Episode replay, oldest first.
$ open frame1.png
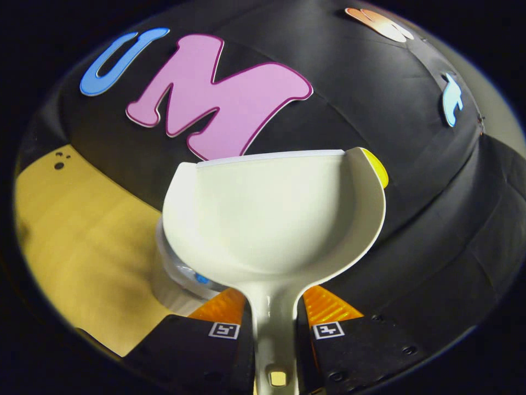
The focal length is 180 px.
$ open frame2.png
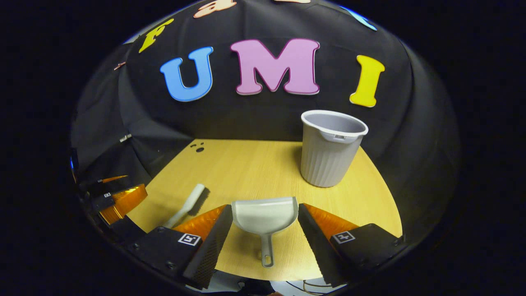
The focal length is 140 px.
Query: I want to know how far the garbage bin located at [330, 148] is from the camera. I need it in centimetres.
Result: roughly 30.6 cm
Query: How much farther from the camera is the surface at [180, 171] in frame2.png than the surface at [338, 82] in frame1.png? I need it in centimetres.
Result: 27.8 cm
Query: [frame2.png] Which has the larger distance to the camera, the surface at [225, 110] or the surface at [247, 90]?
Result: the surface at [225, 110]
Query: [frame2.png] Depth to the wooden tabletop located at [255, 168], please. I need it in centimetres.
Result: roughly 56.3 cm
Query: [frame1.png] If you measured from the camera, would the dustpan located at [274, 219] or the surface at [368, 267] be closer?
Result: the dustpan located at [274, 219]
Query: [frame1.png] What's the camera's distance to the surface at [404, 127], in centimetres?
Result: roughly 31.4 cm
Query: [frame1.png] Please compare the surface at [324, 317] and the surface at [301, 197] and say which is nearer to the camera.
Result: the surface at [324, 317]
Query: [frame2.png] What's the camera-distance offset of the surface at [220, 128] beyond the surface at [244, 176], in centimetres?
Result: roughly 19.3 cm
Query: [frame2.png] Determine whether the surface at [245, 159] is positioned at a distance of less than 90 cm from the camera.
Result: yep
